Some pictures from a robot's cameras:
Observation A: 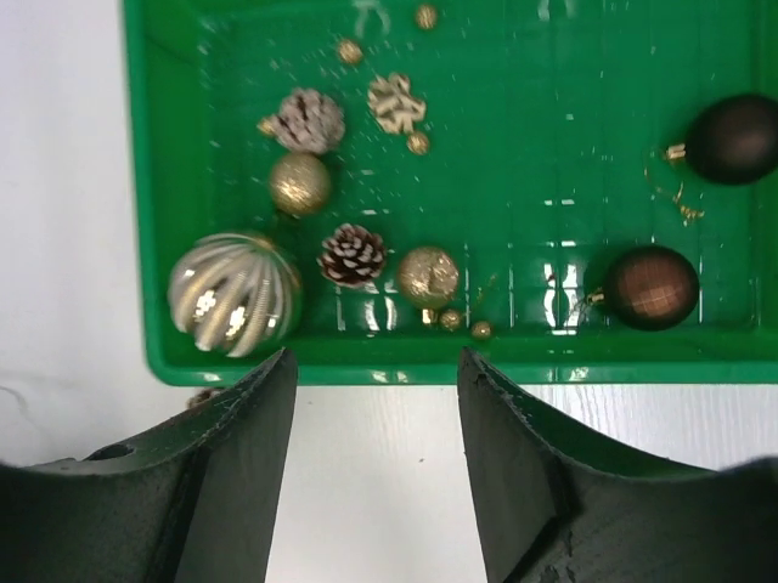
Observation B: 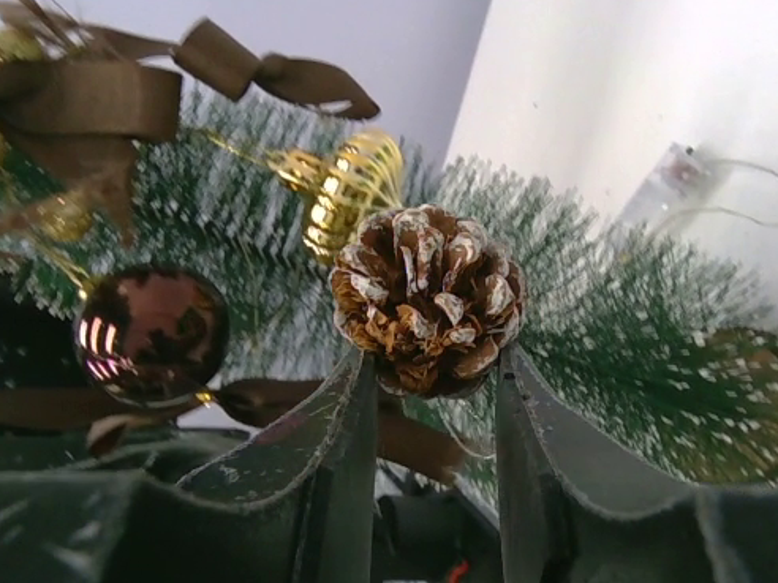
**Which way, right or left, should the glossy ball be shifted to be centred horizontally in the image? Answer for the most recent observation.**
right

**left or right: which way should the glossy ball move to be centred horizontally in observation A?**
left

